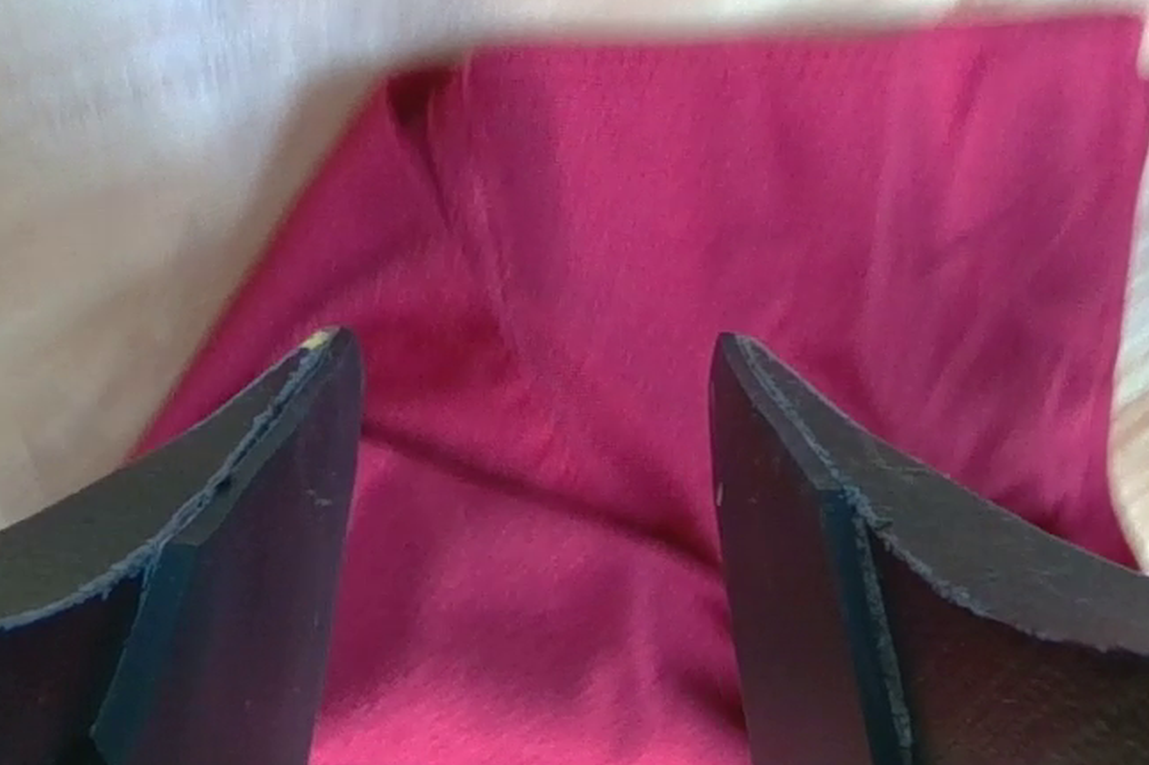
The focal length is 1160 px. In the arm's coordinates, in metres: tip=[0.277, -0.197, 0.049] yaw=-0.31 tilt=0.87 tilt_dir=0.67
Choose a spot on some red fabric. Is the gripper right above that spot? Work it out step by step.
Red fabric: at (844, 196)
Going straight down, the gripper lands at: (387, 294)
Offset right in the picture ≈ 0.106 m
Offset up in the picture ≈ 0.007 m
Picture right, in the arm's axes = (cos(yaw), sin(yaw)) = (cos(-0.31), sin(-0.31)) = (0.952, -0.305)
Picture up, in the arm's axes = (-sin(yaw), cos(yaw)) = (0.305, 0.952)
Move = offset right · picture right + offset up · picture up = 0.106 · (0.952, -0.305) + 0.007 · (0.305, 0.952) = (0.103, -0.026) m
Target = tip + move = (0.277, -0.197) + (0.103, -0.026) = (0.380, -0.223) m
Length of the move = √(0.103² + (-0.026)²) = 0.106 m
Lined up (within 0.02 m)? 0.106 ≥ 0.02, so no
